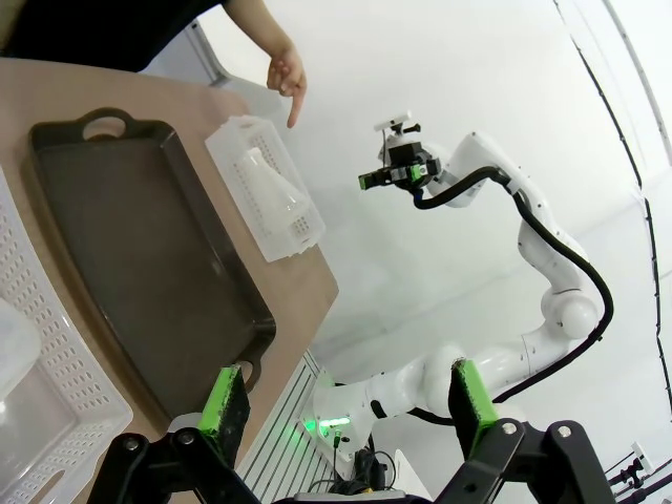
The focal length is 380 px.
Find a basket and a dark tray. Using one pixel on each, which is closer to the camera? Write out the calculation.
Basket: at (238, 142), depth ~ 64.3 cm
Dark tray: at (164, 275), depth ~ 45.1 cm
Compare the depths: 45.1 < 64.3
Closer to the camera: dark tray
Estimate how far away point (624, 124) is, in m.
1.17
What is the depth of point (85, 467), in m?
0.20
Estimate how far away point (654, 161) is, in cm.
118.0
